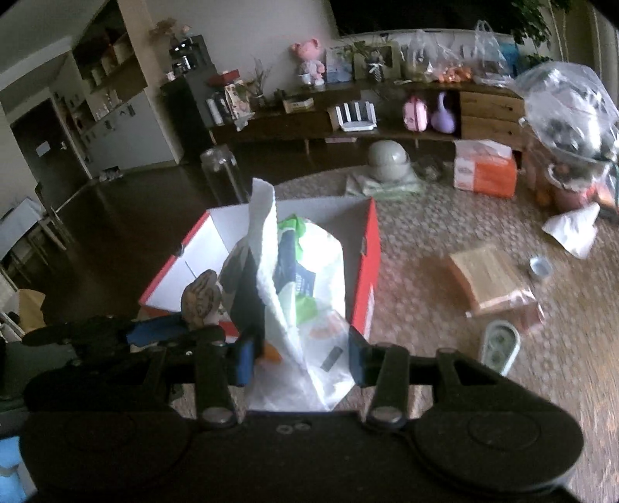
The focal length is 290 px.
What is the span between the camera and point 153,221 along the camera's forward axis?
2.079m

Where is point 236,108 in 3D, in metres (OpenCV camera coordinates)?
(-0.553, -1.289, 2.109)

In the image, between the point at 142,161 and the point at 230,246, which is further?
the point at 142,161

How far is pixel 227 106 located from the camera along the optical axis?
2.114m

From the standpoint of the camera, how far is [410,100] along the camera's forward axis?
1456mm

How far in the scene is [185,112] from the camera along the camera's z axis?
7.395 ft

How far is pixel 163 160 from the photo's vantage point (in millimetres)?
2915

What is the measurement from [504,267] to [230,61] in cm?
263.6

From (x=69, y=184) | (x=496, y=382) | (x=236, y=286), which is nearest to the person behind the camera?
(x=496, y=382)

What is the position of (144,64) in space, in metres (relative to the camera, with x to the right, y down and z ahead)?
(-1.604, -2.016, 2.066)

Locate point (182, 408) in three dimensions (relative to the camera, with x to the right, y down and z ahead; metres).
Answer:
(-0.161, 0.191, 0.325)

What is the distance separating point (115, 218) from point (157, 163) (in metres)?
0.915

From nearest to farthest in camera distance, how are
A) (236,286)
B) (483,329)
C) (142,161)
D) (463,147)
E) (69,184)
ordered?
1. (236,286)
2. (483,329)
3. (463,147)
4. (142,161)
5. (69,184)

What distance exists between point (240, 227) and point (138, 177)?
3.562 meters

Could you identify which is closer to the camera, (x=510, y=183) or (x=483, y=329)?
(x=483, y=329)

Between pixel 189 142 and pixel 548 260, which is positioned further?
pixel 189 142

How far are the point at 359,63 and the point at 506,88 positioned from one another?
3.218ft

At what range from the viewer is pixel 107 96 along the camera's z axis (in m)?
2.790

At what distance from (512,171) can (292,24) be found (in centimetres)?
203.9

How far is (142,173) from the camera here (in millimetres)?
3257

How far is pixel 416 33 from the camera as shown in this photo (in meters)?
1.144

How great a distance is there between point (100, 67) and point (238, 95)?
2348 millimetres

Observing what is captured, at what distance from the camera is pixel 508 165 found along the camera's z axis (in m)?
0.424
